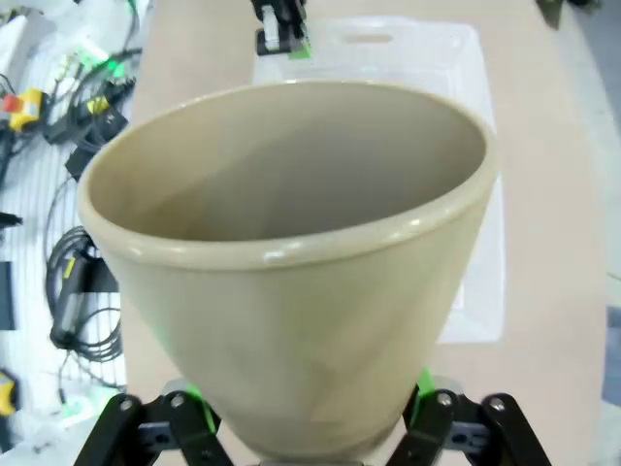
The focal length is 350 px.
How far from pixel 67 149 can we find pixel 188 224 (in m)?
0.65

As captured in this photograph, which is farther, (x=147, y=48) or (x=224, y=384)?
(x=147, y=48)

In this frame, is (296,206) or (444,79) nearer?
(296,206)

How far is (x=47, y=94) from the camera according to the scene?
54.7cm

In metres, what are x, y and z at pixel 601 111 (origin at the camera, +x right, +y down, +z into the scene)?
(1.338, -0.618, 1.146)

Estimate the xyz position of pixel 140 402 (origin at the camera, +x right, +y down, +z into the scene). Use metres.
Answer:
(-0.051, 0.047, 0.089)

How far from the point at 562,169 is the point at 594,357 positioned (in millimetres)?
232

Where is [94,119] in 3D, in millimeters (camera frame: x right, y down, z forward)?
(-401, -229, 534)

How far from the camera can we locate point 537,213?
337mm

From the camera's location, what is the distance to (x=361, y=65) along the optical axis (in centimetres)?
35.5

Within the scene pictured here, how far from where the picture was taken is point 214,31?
1.296ft

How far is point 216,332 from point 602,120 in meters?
1.82

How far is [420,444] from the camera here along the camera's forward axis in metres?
0.08

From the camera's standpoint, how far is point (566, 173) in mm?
337

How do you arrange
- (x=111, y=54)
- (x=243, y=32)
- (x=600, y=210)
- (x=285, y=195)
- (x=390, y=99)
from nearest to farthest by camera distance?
1. (x=390, y=99)
2. (x=285, y=195)
3. (x=600, y=210)
4. (x=243, y=32)
5. (x=111, y=54)

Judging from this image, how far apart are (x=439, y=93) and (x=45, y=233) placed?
0.71 meters

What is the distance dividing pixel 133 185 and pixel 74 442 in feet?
1.86

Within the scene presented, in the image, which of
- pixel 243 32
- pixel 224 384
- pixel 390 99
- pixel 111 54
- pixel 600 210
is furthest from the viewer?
pixel 111 54

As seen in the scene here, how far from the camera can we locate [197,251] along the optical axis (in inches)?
1.74

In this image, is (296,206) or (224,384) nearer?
(224,384)

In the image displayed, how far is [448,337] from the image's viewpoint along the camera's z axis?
335mm

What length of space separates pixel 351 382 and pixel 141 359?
0.38 meters

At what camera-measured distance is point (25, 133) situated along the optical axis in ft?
1.77
